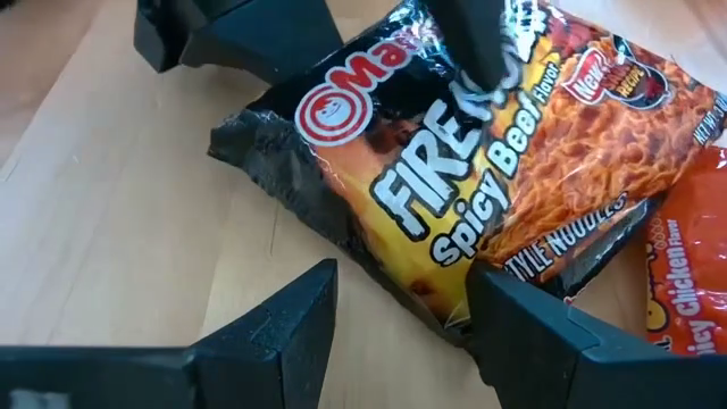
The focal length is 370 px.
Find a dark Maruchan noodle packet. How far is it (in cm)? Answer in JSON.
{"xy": [443, 175], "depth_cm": 10.4}
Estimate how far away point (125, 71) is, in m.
0.171
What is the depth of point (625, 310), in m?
0.123
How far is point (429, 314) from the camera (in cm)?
10.8
